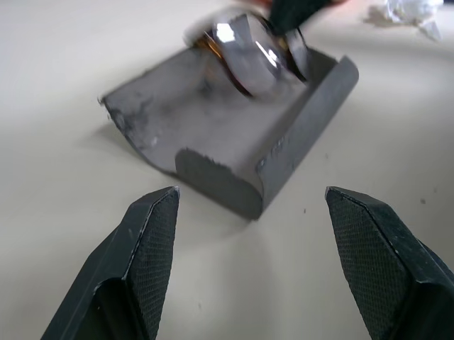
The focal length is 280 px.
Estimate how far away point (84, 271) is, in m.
0.061
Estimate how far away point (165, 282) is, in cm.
8.0
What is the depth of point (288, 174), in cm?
15.7
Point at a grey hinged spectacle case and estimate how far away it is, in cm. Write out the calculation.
Location: (233, 153)
Opposite edges: (173, 55), (306, 153)
Apparent size = √((306 - 173)² + (153 - 55)²) = 165 px
Physical size ≈ 10.8 cm
Depth = focal length × physical size / apparent size = 280 × 10.8 / 165 = 18.3 cm
